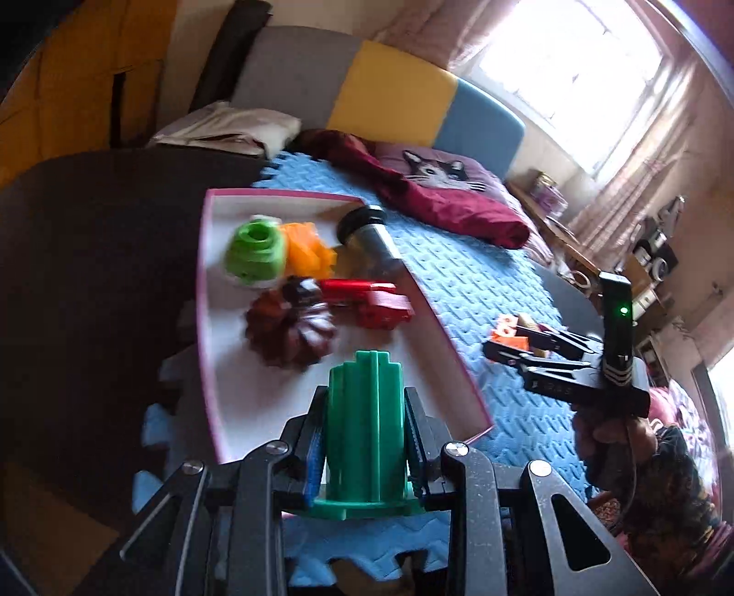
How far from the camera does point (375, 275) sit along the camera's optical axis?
26.7 cm

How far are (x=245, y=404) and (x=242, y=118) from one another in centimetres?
72.2

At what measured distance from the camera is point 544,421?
0.875 feet

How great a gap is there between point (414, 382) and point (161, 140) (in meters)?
0.69

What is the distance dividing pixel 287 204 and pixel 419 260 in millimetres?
177

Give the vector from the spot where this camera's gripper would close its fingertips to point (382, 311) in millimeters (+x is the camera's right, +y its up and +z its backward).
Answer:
(15, 42, -99)

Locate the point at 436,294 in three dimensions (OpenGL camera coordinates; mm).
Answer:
(83, 31, -320)

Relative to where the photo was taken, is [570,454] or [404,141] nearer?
[570,454]

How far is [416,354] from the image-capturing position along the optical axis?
24.8 centimetres

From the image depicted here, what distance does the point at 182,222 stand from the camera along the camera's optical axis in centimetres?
26.4

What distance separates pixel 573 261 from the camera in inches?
46.54

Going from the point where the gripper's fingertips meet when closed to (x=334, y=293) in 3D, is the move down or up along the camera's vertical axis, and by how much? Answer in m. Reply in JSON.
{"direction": "up", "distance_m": 0.057}

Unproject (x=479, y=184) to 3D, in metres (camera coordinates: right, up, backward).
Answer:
(0.347, 0.413, -0.731)

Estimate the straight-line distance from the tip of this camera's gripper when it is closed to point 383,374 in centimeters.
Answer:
3.5

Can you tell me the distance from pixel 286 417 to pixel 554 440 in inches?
11.63

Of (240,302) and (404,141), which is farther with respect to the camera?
(404,141)

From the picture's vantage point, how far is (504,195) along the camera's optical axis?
793 millimetres

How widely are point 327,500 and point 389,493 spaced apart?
0.066 feet

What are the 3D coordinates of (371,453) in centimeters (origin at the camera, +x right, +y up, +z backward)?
(0.2, -4.3, -8.5)

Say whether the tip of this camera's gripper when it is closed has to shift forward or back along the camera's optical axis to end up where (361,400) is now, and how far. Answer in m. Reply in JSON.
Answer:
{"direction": "back", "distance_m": 0.036}

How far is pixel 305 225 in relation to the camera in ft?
0.84

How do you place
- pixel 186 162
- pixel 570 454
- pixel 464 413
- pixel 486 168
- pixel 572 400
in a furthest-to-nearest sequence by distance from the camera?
pixel 486 168, pixel 186 162, pixel 570 454, pixel 464 413, pixel 572 400

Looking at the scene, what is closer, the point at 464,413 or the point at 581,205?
the point at 464,413

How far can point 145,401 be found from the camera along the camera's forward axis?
14.9 cm

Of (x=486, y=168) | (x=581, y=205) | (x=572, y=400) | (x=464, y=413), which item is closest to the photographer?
(x=572, y=400)

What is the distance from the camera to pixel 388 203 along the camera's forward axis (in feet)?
1.38

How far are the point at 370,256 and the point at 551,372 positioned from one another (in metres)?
0.19
